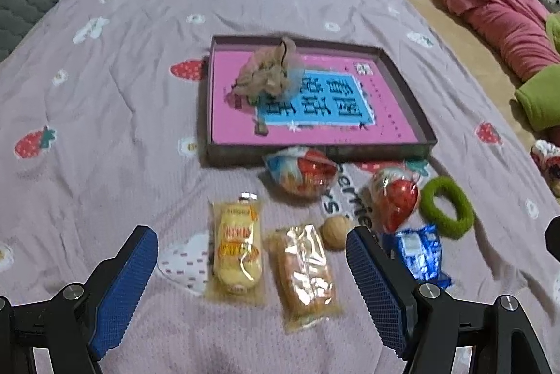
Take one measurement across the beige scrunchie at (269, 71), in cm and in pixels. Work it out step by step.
Real span ~ 10.1 cm
Opposite edges: (233, 94), (302, 61)
Span in the image = sqrt((302 - 233)**2 + (94 - 61)**2) = 76 px
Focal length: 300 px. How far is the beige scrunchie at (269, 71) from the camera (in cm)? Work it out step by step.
Depth = focal length * real span / span in the image = 300 * 10.1 / 76 = 39.9 cm
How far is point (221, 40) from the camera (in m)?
0.47
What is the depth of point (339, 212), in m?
0.31
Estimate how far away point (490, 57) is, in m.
0.65
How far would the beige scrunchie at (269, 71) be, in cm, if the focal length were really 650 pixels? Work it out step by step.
Depth = focal length * real span / span in the image = 650 * 10.1 / 76 = 86.4 cm
